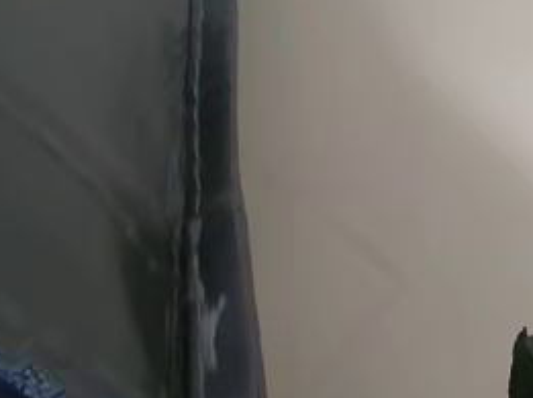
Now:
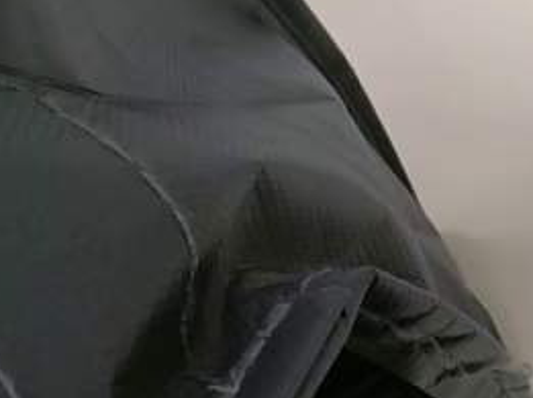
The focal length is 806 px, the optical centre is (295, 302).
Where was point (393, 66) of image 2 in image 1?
out of view
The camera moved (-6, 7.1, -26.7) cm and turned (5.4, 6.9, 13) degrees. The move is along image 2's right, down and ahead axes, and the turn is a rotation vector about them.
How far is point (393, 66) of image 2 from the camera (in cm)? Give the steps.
Match in image 1: out of view, so can't triangulate
Depth ≈ 51.3 cm
